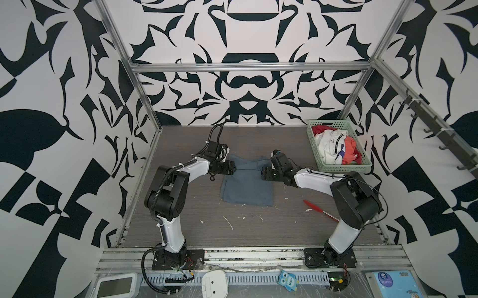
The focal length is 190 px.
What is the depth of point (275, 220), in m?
0.856
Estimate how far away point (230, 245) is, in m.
0.794
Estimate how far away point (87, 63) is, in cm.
70.9
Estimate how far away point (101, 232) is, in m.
0.767
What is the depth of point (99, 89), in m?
0.773
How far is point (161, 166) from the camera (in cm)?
54.2
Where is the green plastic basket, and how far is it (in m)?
(339, 138), 1.052 m
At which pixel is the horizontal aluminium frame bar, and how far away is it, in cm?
(136, 67), 94.6 cm
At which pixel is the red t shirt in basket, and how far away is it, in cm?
(352, 155), 99.9 cm
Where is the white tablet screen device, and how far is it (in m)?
(114, 284), 0.858 m
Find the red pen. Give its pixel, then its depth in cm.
(306, 202), 88.9 cm
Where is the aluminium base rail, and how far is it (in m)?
(111, 260), 0.766 m
